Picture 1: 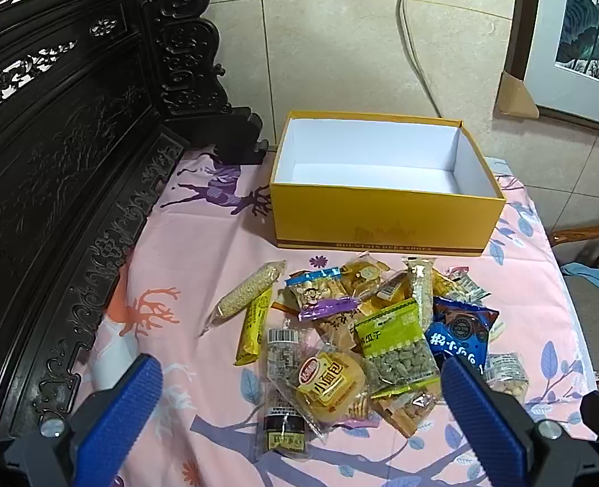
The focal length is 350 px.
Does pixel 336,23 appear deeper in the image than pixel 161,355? yes
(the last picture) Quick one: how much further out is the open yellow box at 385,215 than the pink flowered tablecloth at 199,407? ~9.8 cm
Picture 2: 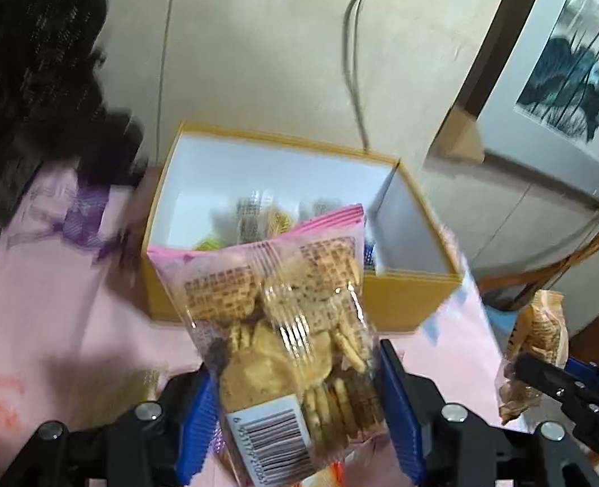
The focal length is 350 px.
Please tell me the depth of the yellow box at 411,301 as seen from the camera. ~36.1 cm
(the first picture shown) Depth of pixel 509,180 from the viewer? ~61.6 cm
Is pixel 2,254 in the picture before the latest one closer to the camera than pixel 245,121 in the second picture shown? yes
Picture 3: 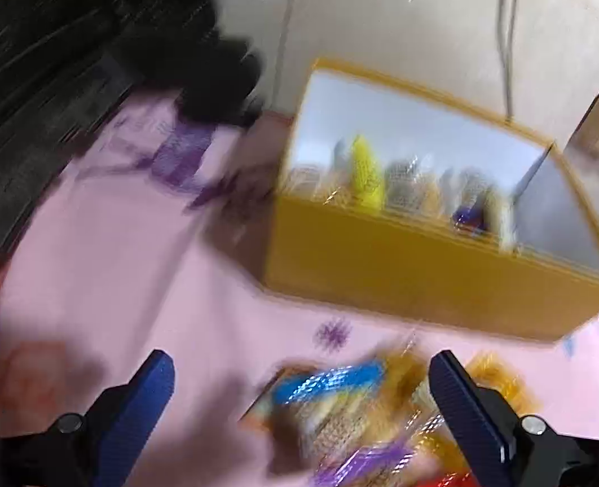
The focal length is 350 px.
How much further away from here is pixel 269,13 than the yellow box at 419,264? ~15.4 cm
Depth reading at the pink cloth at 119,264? ~27.4 cm
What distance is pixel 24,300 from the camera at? ~21.9 cm
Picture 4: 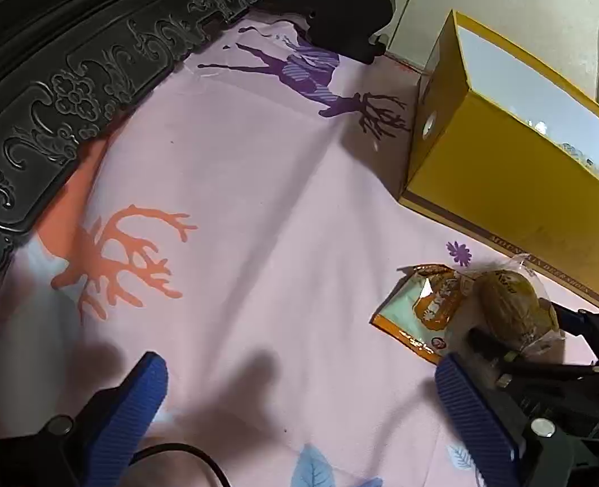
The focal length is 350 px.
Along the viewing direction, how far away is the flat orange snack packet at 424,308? ~22.2 cm
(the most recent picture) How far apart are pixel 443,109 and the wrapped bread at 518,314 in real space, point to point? ~16.0 cm
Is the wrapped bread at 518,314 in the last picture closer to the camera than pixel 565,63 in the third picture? yes
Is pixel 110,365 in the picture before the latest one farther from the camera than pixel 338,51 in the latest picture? no
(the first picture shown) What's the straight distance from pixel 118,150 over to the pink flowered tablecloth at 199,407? ~40.3 cm
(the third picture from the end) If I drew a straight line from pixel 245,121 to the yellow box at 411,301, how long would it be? ~36.7 cm
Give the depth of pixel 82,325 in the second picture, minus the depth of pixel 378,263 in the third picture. 9.0 cm
